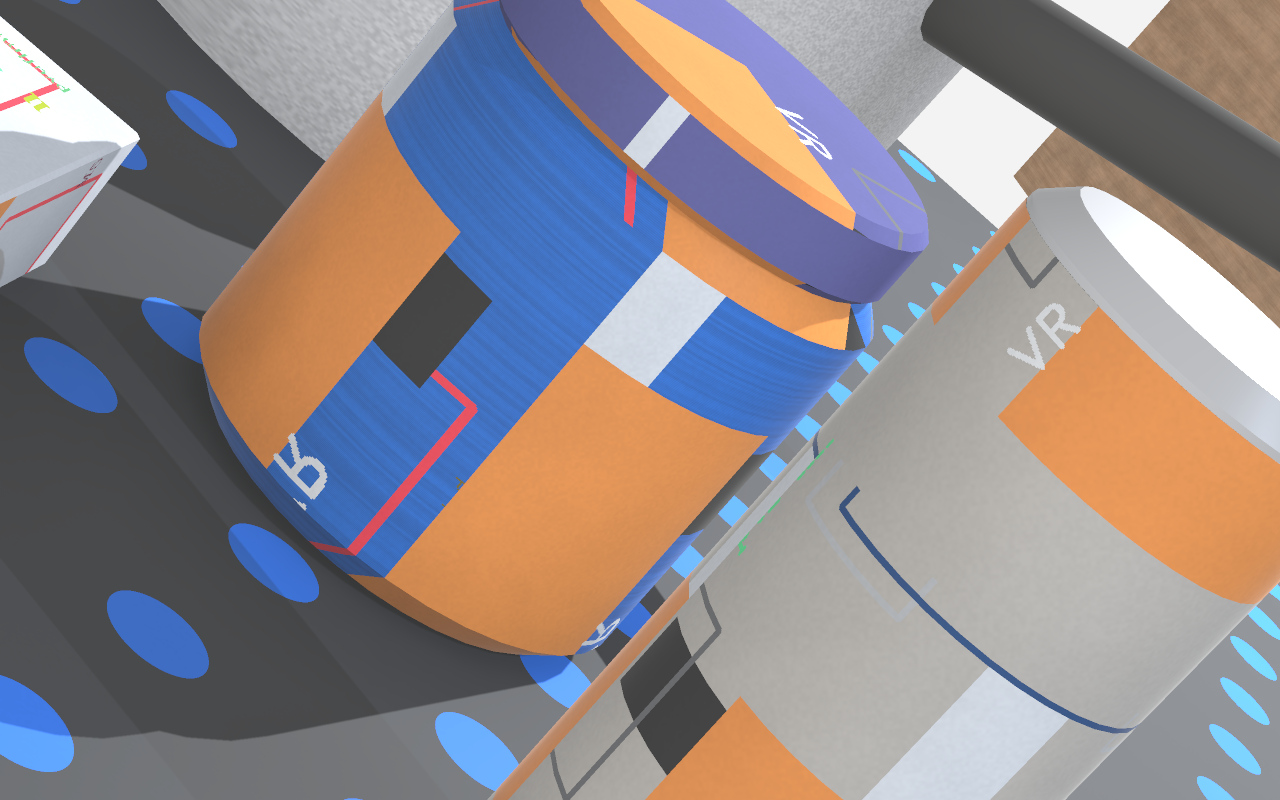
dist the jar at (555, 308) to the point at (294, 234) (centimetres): 5.3
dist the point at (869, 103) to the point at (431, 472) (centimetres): 21.6
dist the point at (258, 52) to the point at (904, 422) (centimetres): 29.5
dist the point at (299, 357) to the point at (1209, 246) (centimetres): 511.7
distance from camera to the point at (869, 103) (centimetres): 63.0
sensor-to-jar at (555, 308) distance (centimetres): 43.5
